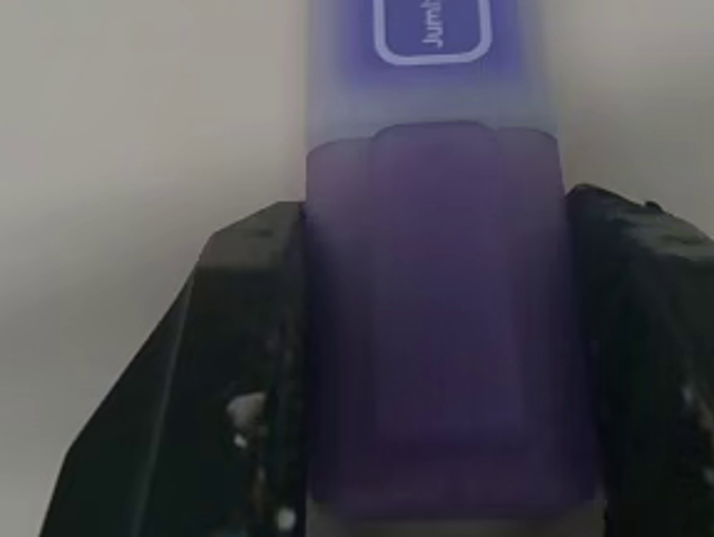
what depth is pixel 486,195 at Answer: 3.5 in.
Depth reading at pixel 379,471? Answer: 3.2 in.
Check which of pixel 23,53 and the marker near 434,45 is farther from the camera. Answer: Pixel 23,53.
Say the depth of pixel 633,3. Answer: 4.7 in.
